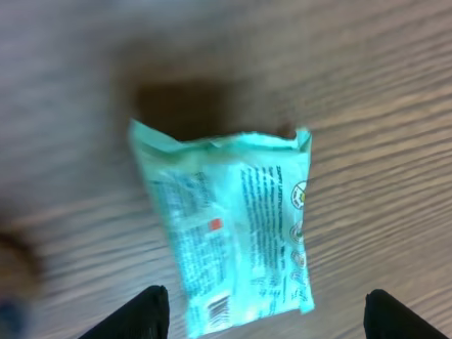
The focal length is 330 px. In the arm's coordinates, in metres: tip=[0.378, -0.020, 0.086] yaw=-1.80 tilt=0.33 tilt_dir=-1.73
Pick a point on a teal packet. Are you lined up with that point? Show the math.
Teal packet: pixel (226, 182)
Where the gripper would land: (226, 209)
Gap right in the image ≈ 0.000 m
Gap up in the image ≈ 0.013 m
Image right, in the arm's axes = (cos(yaw), sin(yaw)) = (cos(-1.80), sin(-1.80)) = (-0.227, -0.974)
Image up, in the arm's axes = (-sin(yaw), cos(yaw)) = (0.974, -0.227)
Move = gap right * image right + gap up * image up = 0.000 * (-0.227, -0.974) + 0.013 * (0.974, -0.227) = (0.013, -0.003) m
New position = tip + move = (0.378, -0.020) + (0.013, -0.003) = (0.391, -0.023) m
Distance to move = sqrt(0.013^2 + (-0.003)^2) = 0.013 m
Lined up (within 0.02 m)? 0.013 < 0.02, so yes
